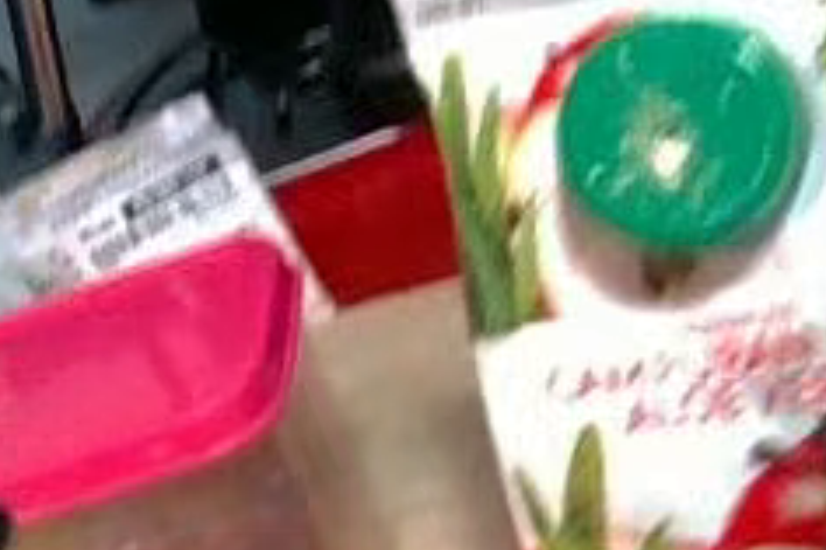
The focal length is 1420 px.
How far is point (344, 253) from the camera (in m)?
0.34
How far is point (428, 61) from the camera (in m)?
0.18
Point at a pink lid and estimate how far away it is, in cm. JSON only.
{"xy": [138, 376], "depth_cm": 23.0}
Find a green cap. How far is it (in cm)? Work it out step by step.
Location: (684, 113)
Opposite edges: (558, 134), (810, 134)
Size in pixels = 810 - 558 = 252 px
Actual size ≈ 3.0 cm
Distance from the camera = focal length * actual size / size in pixels = 1420 * 3.0 / 252 = 16.9 cm
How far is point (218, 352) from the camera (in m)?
0.23
